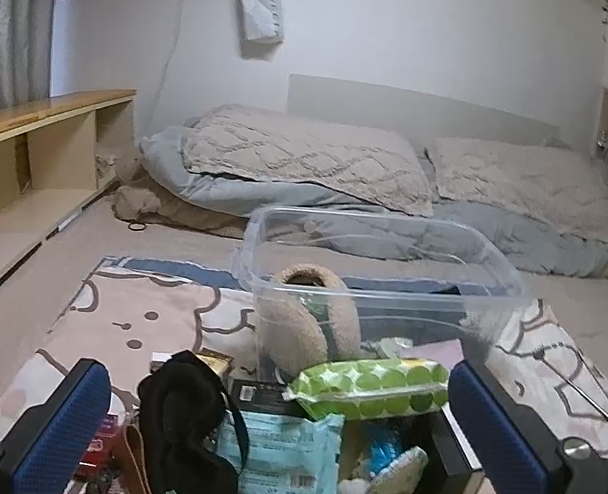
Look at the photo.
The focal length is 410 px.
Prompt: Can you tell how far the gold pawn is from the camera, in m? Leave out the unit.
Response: Not in view.

Prompt: For this image, is the camera closer to point (117, 379) or not, when compared with point (374, 158)? Write 1 for yes and 0 for no.
Response: 1

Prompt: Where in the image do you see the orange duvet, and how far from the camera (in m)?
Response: Not found.

Prompt: Is point (464, 70) more than 2m from where the picture was taken? Write 1 for yes and 0 for no.
Response: 0

Prompt: How much more remote from the camera is point (569, 157) than the green dotted wipes pack at pixel (370, 390), in m? Leave out the unit.
Response: 0.821

Prompt: Point to a grey-blue duvet.
Response: (566, 254)

